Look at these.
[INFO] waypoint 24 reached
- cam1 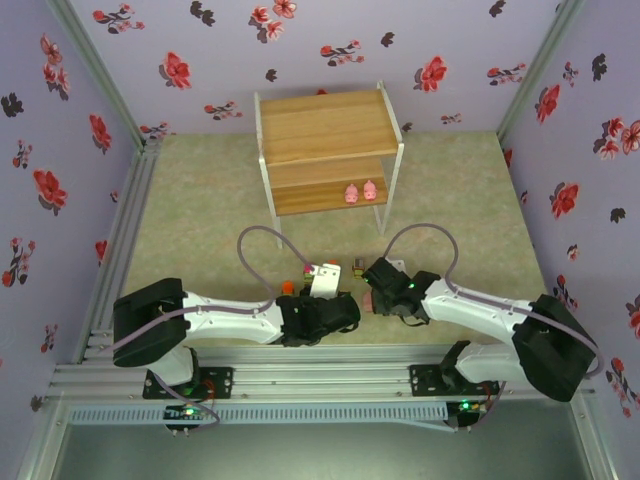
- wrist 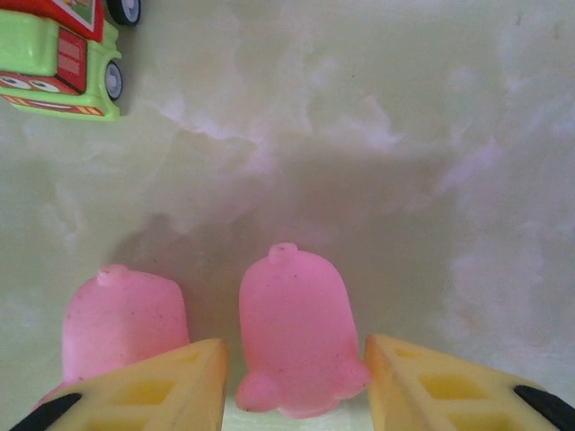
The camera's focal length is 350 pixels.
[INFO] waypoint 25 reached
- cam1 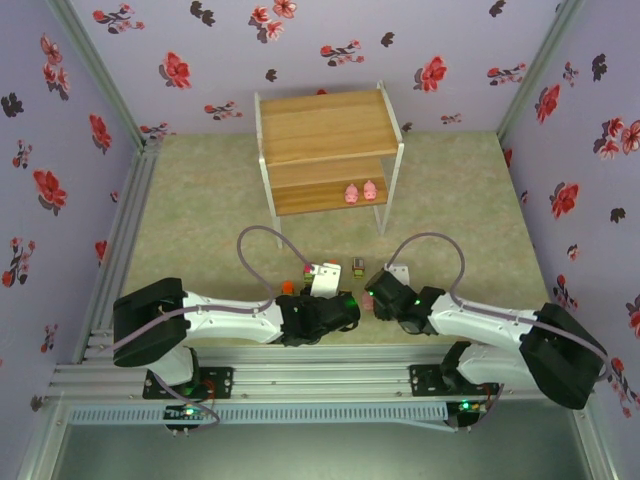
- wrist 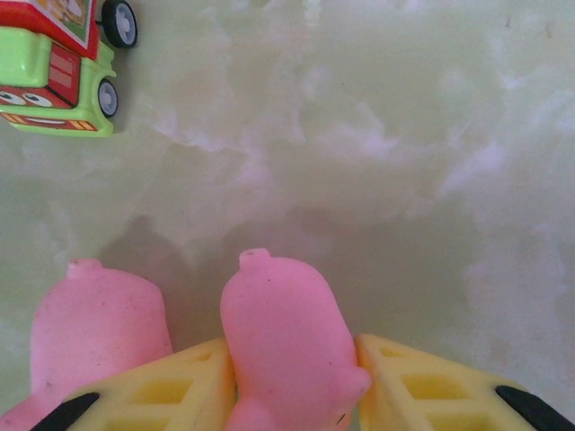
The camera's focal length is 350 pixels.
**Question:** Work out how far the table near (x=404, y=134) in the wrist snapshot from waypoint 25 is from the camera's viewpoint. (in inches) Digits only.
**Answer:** 4.0

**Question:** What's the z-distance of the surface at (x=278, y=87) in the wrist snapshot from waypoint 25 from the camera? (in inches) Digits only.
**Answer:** 4.1

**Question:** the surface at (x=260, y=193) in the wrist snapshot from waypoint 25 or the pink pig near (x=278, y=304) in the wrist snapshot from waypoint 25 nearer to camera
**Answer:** pink pig near (x=278, y=304) in the wrist snapshot from waypoint 25

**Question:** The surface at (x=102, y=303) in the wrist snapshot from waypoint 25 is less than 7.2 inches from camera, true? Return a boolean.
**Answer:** True

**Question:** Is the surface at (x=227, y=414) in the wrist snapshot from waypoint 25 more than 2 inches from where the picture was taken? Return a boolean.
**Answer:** True

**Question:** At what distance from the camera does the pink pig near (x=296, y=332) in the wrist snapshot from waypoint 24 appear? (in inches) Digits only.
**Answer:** 3.3

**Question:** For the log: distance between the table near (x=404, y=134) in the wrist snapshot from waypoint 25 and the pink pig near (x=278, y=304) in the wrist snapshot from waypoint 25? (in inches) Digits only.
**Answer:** 2.4

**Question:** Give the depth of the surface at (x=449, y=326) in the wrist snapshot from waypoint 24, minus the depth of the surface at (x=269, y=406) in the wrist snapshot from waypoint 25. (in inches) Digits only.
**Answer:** 1.4

